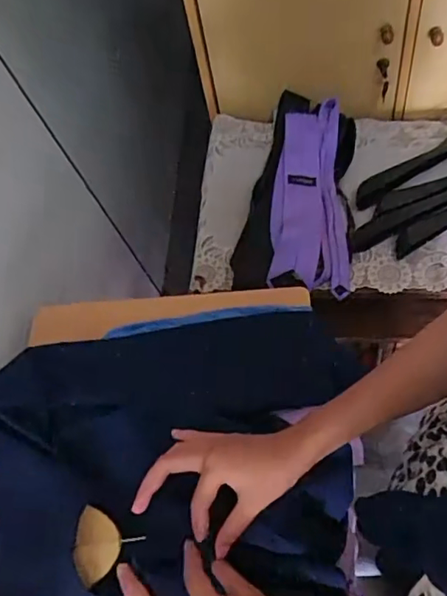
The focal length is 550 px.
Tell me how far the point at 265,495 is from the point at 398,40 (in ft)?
2.688

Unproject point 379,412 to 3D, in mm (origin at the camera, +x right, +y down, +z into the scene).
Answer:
(130, 95, 442)

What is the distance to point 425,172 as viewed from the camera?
0.949m

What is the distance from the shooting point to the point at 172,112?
111.8 cm

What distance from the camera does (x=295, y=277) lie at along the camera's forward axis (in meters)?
0.866

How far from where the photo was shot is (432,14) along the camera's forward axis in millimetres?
884

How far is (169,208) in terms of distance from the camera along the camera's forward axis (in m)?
1.242

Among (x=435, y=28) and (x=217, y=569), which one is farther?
(x=435, y=28)

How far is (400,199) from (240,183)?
293mm

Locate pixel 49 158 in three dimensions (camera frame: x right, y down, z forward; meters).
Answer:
(-0.325, -0.264, 1.142)

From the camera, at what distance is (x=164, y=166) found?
119.1 cm

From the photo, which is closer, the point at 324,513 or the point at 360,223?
the point at 324,513

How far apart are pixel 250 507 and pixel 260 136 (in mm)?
763

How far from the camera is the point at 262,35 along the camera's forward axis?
1025 millimetres

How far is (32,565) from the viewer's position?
0.607 m

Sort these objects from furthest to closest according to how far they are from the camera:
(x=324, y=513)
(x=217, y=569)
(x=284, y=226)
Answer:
1. (x=284, y=226)
2. (x=324, y=513)
3. (x=217, y=569)

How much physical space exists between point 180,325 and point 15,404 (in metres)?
0.219

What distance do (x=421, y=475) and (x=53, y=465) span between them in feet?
1.385

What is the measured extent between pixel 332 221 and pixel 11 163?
0.632 metres

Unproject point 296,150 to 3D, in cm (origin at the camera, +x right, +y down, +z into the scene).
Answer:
(12.2, -23.7, 90.7)

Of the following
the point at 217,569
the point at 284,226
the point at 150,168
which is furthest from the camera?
the point at 150,168

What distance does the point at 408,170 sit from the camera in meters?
0.956
